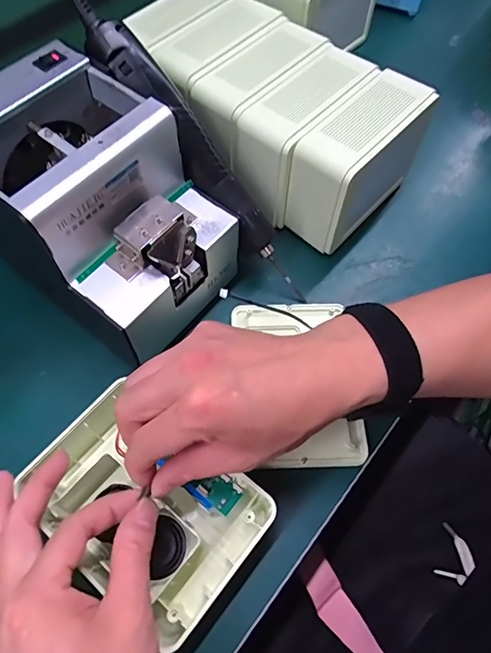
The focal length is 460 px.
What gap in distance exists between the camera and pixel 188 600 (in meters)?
0.305

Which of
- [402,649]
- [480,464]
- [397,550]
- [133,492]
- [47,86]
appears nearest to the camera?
[133,492]

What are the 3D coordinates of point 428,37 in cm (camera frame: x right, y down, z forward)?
(23.8, -37.6, 59.7)

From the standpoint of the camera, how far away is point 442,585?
41.2cm

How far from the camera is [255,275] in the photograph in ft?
1.402

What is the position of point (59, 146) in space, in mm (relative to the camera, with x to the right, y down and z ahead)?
(-126, -122, 311)

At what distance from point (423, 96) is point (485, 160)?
0.546 feet

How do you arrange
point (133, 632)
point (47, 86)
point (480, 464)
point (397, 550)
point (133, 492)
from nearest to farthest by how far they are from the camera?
point (133, 632), point (133, 492), point (47, 86), point (397, 550), point (480, 464)

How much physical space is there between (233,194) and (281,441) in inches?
8.15

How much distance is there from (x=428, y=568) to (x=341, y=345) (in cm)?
28.9

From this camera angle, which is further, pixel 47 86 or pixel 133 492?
pixel 47 86

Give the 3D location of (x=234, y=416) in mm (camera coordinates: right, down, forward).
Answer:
(-6, 46, 234)

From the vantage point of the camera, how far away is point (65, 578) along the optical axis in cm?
22.8

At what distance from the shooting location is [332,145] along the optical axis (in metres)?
0.356

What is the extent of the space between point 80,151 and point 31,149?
72 millimetres

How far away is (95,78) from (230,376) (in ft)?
0.816

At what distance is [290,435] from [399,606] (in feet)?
0.879

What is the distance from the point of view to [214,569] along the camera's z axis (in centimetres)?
31.7

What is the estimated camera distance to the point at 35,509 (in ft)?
0.878

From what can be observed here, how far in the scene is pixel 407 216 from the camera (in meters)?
0.460

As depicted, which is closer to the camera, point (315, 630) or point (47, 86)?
point (47, 86)

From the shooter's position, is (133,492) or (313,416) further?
(133,492)

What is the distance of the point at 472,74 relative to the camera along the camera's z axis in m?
0.550
